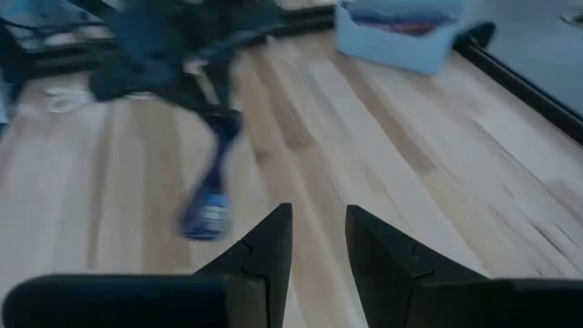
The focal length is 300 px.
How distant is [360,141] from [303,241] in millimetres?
160

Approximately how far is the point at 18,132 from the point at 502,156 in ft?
2.100

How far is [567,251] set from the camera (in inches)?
11.37

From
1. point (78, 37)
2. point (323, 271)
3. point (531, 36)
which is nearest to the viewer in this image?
point (323, 271)

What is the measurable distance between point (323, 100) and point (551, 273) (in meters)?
0.324

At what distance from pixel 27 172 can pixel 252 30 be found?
0.334 meters

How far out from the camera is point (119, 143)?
0.391m

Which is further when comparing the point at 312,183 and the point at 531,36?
the point at 531,36

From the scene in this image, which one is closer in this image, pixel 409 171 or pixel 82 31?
pixel 409 171

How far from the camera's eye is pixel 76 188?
0.344 meters

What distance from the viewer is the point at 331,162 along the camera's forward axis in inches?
14.41

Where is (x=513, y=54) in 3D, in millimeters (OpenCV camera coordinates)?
(1670, -842, 2229)

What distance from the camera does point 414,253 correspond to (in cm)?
6.9

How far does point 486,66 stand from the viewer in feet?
1.603

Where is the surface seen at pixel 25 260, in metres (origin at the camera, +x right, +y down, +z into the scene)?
(-0.259, 0.091, 0.288)

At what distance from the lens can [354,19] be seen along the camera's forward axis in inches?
21.19

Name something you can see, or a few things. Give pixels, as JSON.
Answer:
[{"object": "cable", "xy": [66, 98]}]

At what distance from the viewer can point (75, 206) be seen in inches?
12.89
